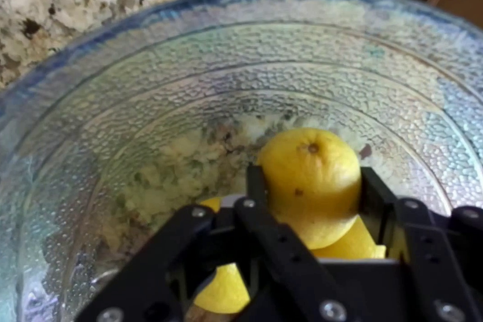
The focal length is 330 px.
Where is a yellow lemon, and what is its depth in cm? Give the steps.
Location: (308, 160)
Endpoints: (299, 128), (328, 245)
Size in pixels = √((328 − 299)² + (245 − 128)²) = 121 px
Physical size ≈ 5.8 cm
Distance = focal length × physical size / size in pixels = 330 × 5.8 / 121 = 15.8 cm
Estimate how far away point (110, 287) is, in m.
0.084
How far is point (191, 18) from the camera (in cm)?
10.7
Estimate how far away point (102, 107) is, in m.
0.134
